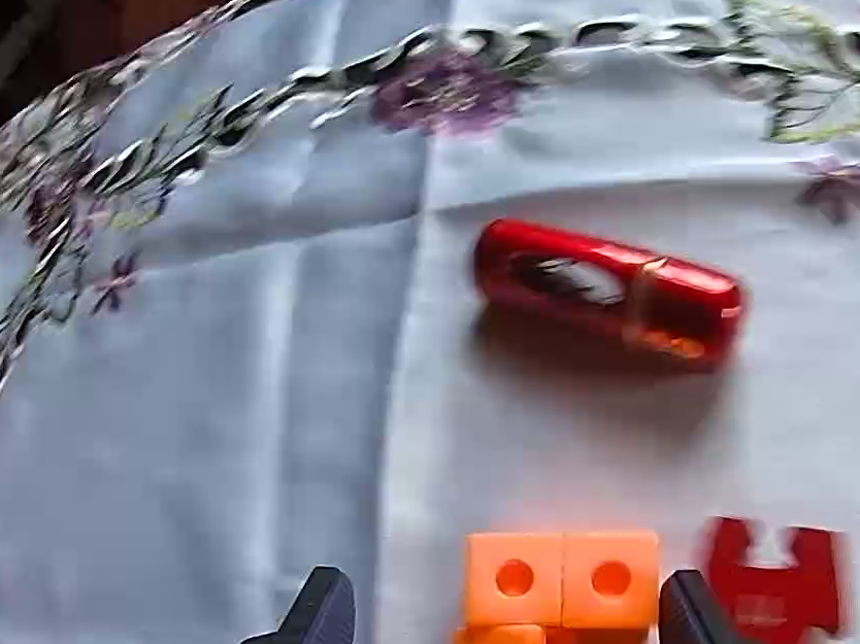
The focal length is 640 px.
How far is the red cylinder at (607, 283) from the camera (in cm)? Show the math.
Real span ≈ 2.4 cm
Endpoints: (591, 336), (620, 243)
Span in the image = sqrt((620 - 591)^2 + (336 - 243)^2) = 97 px
Distance = focal length * real span / span in the image = 640 * 2.4 / 97 = 15.8 cm
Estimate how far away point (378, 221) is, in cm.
20.0
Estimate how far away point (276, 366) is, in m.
0.186
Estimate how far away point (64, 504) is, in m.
0.184
